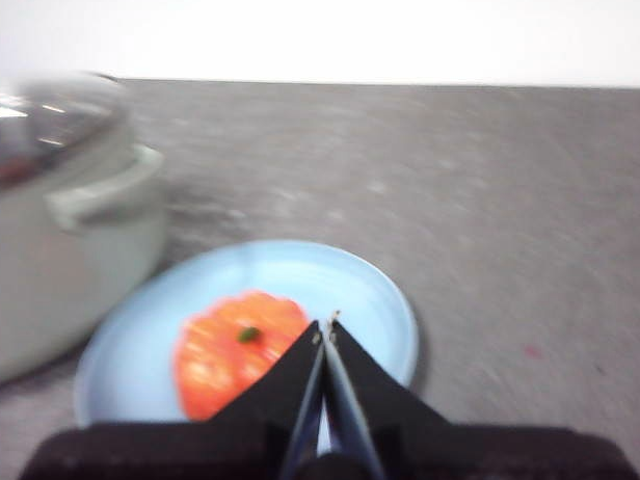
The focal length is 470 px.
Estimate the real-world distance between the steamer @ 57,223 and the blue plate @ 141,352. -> About 9.9 centimetres.
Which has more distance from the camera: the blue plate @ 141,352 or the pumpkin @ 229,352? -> The blue plate.
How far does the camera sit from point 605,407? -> About 25.6 centimetres.
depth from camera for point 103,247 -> About 29.8 centimetres.
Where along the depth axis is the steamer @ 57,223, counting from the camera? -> About 26.9 centimetres.
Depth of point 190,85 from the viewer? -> About 85.5 centimetres.
